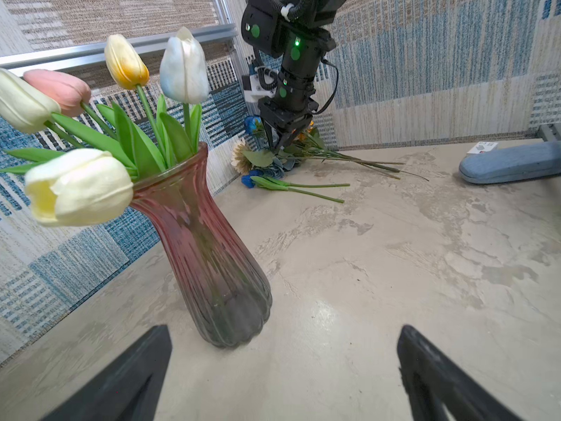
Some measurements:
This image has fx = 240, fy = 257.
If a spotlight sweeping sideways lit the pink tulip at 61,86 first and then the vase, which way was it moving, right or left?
right
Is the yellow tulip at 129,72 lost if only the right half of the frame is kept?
yes
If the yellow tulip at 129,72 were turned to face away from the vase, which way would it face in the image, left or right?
left
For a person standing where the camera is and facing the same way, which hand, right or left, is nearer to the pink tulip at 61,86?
left
